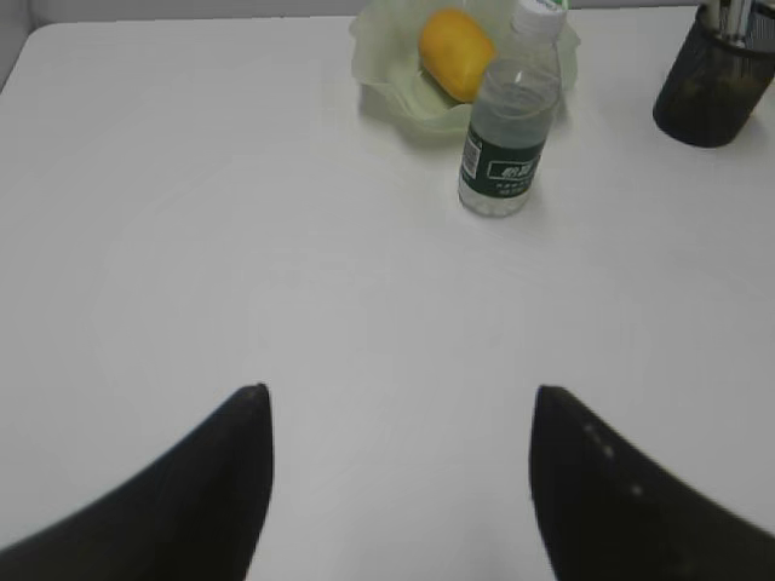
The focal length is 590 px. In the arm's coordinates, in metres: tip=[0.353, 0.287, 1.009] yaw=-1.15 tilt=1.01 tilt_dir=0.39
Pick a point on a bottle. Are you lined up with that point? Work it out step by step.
Bottle: at (509, 120)
Where the gripper would land if it went straight down: below the image
Gap right in the image ≈ 0.083 m
Gap up in the image ≈ 0.279 m
Image right, in the arm's axes = (cos(yaw), sin(yaw)) = (cos(-1.15), sin(-1.15)) = (0.408, -0.913)
Image up, in the arm's axes = (-sin(yaw), cos(yaw)) = (0.913, 0.408)
Move = gap right × image right + gap up × image up = 0.083 × (0.408, -0.913) + 0.279 × (0.913, 0.408) = (0.289, 0.038) m
Goal = tip + move = (0.353, 0.287) + (0.289, 0.038) = (0.642, 0.325) m
Length of the move = √(0.289² + 0.038²) = 0.291 m
Lined up (within 0.02 m)? 0.291 ≥ 0.02, so no
